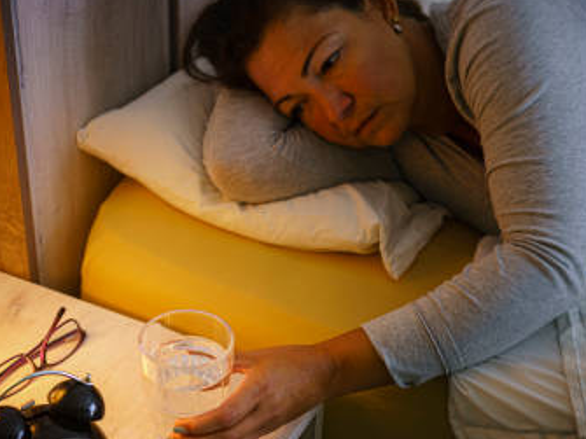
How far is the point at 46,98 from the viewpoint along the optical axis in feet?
3.54

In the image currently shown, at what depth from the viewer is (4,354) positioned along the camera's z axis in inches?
39.6

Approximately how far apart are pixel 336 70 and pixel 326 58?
0.9 inches

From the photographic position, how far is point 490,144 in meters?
1.01

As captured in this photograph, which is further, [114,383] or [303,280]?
[303,280]

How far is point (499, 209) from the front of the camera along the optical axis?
100 centimetres

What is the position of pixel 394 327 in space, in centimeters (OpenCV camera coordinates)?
(13, 14, 97)

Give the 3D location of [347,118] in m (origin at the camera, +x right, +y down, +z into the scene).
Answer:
(0.08, -0.15, 1.12)

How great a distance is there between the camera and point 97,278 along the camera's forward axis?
1.21m

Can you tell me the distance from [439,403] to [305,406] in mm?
222

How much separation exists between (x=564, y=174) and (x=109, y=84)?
2.24 ft

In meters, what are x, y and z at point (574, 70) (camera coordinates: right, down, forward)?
(0.37, -0.19, 1.00)

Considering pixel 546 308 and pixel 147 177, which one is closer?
pixel 546 308

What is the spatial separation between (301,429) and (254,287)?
0.85 feet

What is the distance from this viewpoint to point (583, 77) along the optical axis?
1.01m

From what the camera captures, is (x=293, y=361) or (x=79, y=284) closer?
(x=293, y=361)

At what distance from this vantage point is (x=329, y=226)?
1.16m

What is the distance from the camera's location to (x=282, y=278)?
1146 millimetres

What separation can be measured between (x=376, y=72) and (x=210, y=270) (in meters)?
0.37

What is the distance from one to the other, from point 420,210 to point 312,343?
34 cm

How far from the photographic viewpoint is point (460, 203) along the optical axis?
4.11 feet
